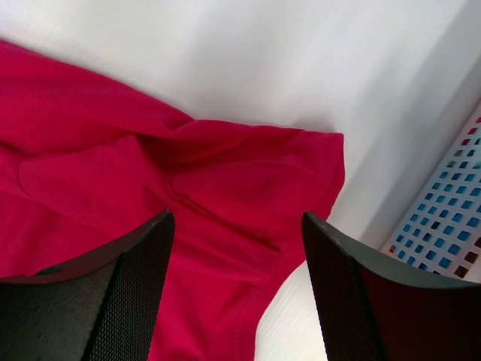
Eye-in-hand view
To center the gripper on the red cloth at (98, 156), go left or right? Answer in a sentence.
For the red cloth, it's left.
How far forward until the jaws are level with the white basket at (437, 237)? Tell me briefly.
Roughly 1.8 centimetres.
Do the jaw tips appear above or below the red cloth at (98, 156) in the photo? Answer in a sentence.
In the photo, the jaw tips are below the red cloth at (98, 156).
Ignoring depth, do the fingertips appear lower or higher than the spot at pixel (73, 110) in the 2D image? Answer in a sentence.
In the 2D image, the fingertips appear lower than the spot at pixel (73, 110).
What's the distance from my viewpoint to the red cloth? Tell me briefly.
Around 18.5 centimetres.
